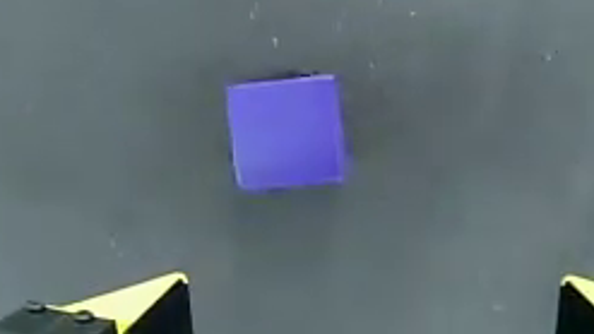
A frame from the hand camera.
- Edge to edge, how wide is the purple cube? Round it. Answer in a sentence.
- Edge to edge, the purple cube spans 0.03 m.
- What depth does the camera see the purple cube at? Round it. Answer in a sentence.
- The camera sees the purple cube at a depth of 0.14 m.
